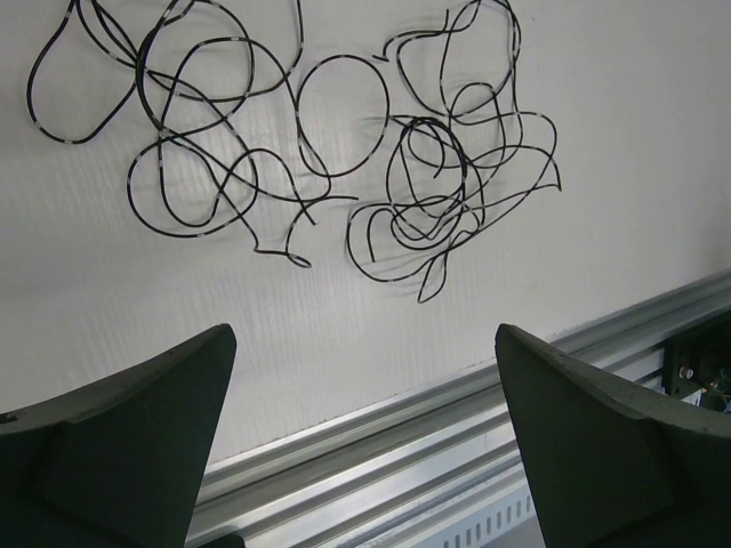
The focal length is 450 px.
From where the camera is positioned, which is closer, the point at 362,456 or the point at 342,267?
the point at 342,267

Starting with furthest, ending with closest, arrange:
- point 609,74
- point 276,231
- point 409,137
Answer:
point 609,74, point 409,137, point 276,231

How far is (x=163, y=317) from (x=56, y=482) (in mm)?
164

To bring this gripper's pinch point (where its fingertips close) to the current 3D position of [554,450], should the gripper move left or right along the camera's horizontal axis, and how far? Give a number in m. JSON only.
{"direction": "right", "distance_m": 0.045}

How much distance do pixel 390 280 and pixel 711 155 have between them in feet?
1.097

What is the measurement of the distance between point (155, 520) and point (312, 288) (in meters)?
0.164

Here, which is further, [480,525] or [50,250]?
[480,525]

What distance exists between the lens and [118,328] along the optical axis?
21.2 cm

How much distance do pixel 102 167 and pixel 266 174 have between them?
0.238 ft

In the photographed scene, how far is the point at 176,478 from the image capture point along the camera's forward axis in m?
0.105

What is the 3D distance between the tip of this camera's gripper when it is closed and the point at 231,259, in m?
0.108

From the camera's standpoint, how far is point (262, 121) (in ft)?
0.719

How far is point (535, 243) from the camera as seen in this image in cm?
32.1

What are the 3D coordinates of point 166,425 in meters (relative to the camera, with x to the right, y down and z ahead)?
(-0.045, 0.032, 0.100)

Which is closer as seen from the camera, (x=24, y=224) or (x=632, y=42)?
(x=24, y=224)

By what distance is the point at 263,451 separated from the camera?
0.262 m

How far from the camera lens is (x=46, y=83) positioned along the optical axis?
0.179 m

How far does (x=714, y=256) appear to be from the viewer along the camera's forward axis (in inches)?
17.15

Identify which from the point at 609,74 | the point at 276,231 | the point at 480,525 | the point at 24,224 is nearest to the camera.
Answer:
the point at 24,224

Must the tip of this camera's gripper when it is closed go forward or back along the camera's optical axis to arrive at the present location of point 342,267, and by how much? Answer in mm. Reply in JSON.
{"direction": "forward", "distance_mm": 108}

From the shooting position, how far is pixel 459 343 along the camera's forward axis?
1.020ft

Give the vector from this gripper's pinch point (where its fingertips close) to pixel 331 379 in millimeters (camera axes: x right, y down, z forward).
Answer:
(-20, 42, 122)

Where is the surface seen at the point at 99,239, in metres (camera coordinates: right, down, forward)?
(-0.121, -0.019, 0.200)

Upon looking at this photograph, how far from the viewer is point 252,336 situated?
24.3 cm

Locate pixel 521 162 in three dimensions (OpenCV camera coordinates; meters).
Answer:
(0.102, -0.079, 0.298)

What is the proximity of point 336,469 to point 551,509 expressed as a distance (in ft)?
0.678

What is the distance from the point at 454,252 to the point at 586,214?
12.5 cm
